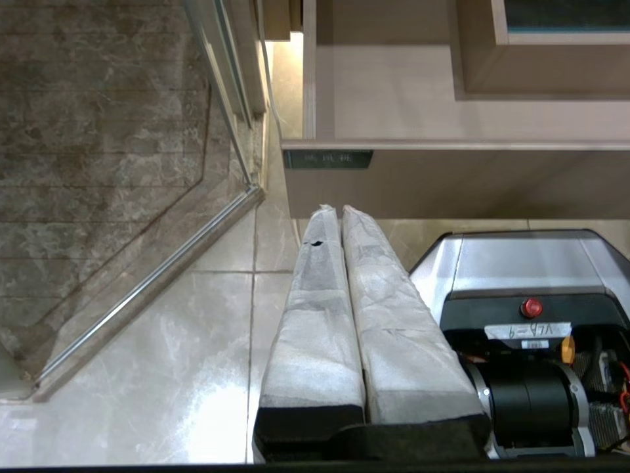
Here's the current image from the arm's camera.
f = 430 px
[request] Which is the closer of the two, the point at (556, 172) or the glossy floor tiles at pixel (196, 408)?
[reply] point at (556, 172)
[request] Does the point at (373, 106) sit beyond the 1 m mark from the camera?
[reply] no
[request] Can you tell how far the point at (251, 85) is from the camera? Give it in m. Digits only.
[reply] 0.74
[request] What's the range from the camera to the point at (83, 427)? Give it in m. Digits only.
[reply] 0.69
[request] Where along the depth axis is the point at (279, 215), counting from the camera? Give it in m. Digits only.
[reply] 0.81
[request] How distant is the point at (556, 172) from the glossy floor tiles at pixel (196, 408)? Give it in m. Digits only.
[reply] 0.63
[request] If you stretched a string from the point at (83, 427) straight to the point at (373, 106), how long would it be? Give it in m. Digits only.
[reply] 0.69
